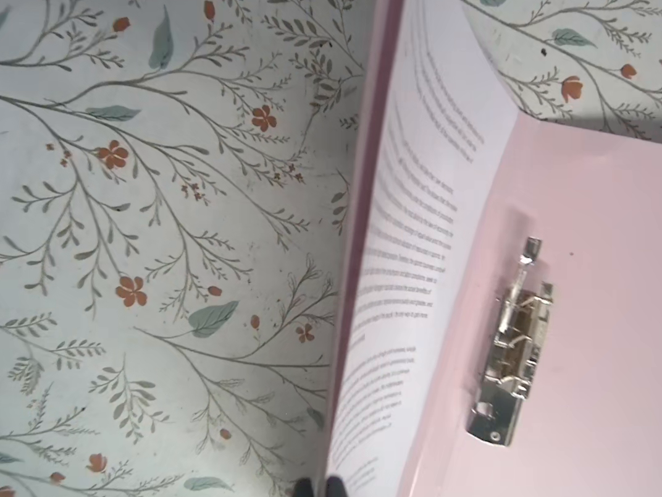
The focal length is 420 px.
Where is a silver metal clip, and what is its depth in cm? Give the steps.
Position in the image: (515, 350)
Opposite edges: (492, 442), (540, 241)
Size in the image = sqrt((540 - 492)^2 + (442 - 241)^2) = 207 px
Actual size: about 12.5 cm
Distance = focal length * actual size / size in the image = 420 * 12.5 / 207 = 25.4 cm
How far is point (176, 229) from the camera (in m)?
0.253
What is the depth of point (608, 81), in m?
0.276
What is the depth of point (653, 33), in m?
0.276
